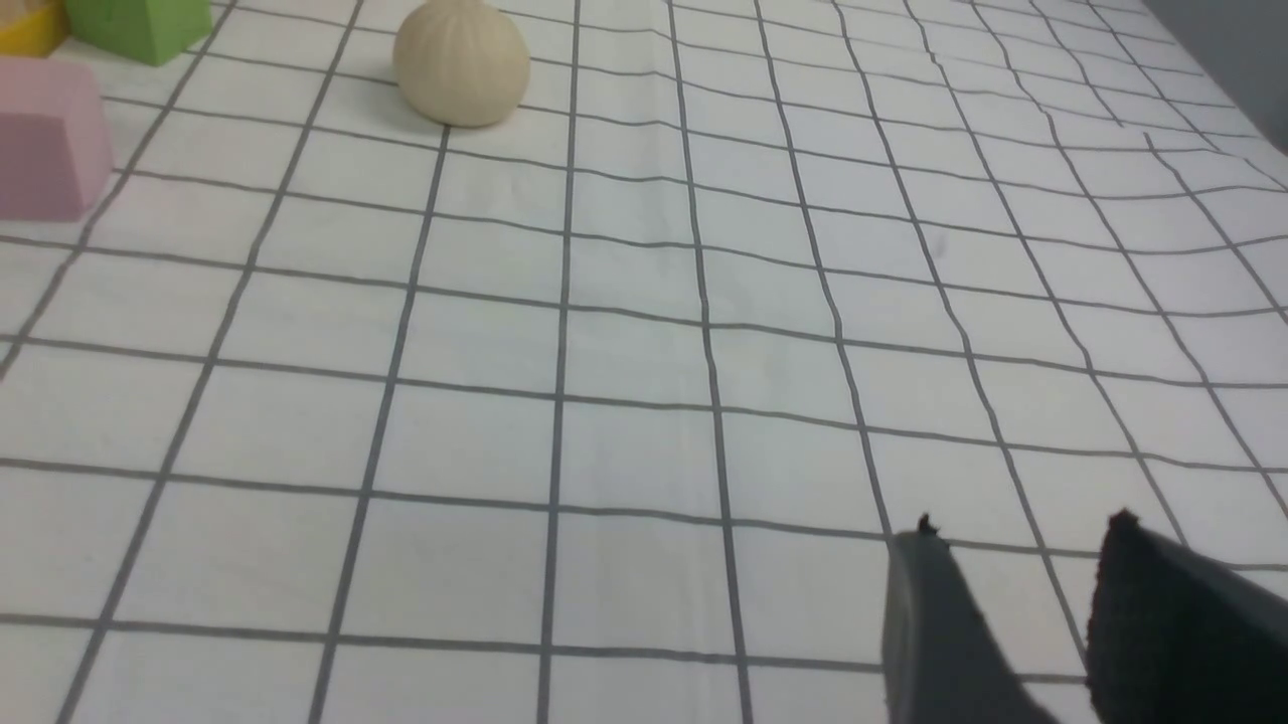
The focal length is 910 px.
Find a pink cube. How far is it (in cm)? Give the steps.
Location: (50, 137)
Opposite edges: (56, 60), (56, 221)
Span in pixels = 221 - 60 = 161 px
Physical span ≈ 4.8 cm
Depth = focal length × physical span / span in pixels = 910 × 4.8 / 161 = 27.1 cm
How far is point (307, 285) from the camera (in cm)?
28.4
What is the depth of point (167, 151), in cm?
31.4
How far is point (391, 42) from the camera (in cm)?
39.2
